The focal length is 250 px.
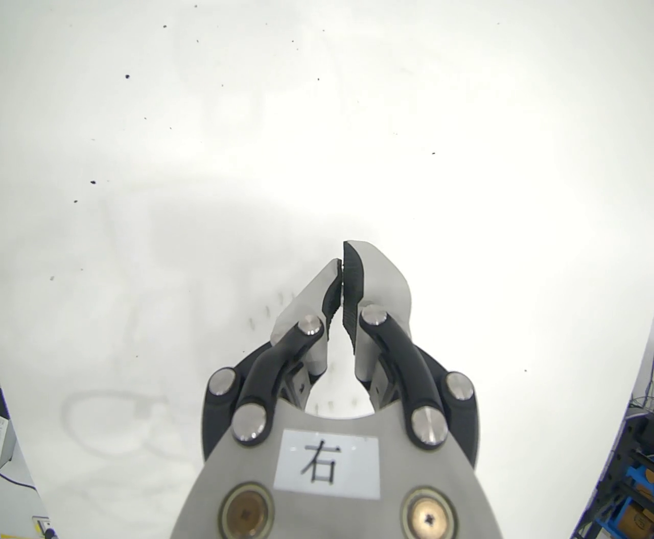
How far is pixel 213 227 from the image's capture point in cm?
14.2

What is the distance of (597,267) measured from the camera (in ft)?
0.670

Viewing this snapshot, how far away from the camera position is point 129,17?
12.0cm

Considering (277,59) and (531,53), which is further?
(531,53)

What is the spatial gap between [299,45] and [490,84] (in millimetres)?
131

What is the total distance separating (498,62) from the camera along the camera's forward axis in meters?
0.160

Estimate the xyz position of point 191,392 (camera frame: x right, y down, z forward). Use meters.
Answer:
(-0.092, 0.089, 0.152)

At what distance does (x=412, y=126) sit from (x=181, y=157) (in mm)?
142

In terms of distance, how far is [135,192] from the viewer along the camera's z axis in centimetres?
13.3

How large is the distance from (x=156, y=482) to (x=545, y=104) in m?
0.403

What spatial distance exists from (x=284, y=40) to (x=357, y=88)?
0.165 feet

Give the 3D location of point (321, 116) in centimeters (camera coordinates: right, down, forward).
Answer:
(-0.6, -8.4, 14.4)

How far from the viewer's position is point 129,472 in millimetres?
153

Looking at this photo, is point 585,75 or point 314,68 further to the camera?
point 585,75

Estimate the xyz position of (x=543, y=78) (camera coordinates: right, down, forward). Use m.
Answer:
(0.158, -0.133, 0.169)

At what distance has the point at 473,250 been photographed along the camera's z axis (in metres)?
0.175

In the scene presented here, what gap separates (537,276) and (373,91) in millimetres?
188

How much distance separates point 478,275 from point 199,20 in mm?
243

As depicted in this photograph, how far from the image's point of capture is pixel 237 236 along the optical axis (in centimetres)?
14.5

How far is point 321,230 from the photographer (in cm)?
15.2

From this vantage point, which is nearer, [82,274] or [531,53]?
[82,274]
